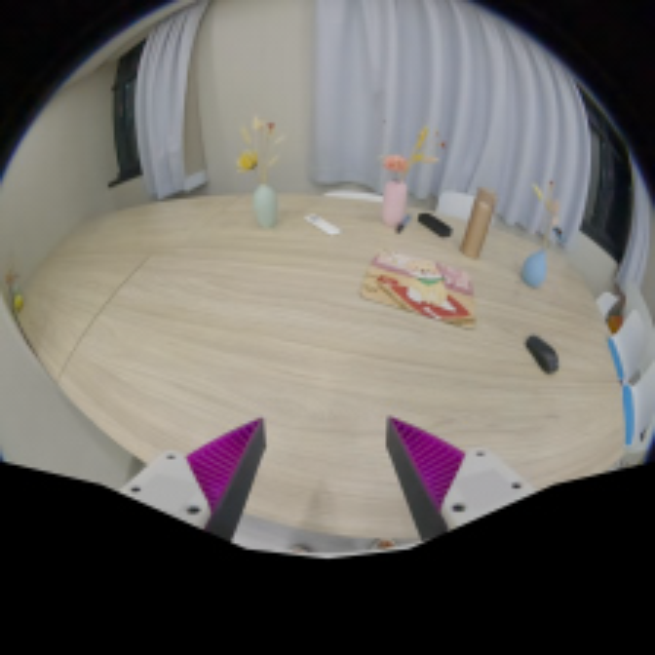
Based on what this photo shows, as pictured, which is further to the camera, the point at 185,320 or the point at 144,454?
the point at 185,320

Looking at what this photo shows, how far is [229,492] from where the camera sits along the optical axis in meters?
0.081

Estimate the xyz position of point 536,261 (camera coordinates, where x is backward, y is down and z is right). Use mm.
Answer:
(-528, -186, 599)

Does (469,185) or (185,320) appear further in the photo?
(469,185)

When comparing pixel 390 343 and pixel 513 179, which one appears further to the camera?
pixel 513 179

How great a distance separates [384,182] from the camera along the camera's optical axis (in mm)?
1058

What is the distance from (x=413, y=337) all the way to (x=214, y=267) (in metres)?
0.484

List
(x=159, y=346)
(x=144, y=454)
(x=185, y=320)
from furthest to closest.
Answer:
(x=185, y=320) → (x=159, y=346) → (x=144, y=454)

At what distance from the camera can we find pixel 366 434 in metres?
0.333

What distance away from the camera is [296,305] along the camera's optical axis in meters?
0.495

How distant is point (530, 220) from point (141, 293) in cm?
178.0

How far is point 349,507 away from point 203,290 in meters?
0.503

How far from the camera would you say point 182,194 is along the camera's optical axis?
1.355 meters

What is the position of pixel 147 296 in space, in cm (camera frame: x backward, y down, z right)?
(-50.8, -7.3, -44.0)

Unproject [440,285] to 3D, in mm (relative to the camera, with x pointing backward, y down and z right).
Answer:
(-552, -97, 261)

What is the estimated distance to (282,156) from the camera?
1.157m

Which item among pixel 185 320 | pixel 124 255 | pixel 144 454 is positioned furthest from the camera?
pixel 124 255

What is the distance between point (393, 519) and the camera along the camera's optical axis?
0.816 ft

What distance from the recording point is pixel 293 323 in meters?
0.465

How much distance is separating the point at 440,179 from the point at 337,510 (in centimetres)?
138.5

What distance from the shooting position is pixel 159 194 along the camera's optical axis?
43.00 inches

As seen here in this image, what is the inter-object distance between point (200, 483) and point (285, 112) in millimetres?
1473

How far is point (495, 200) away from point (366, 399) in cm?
59.7
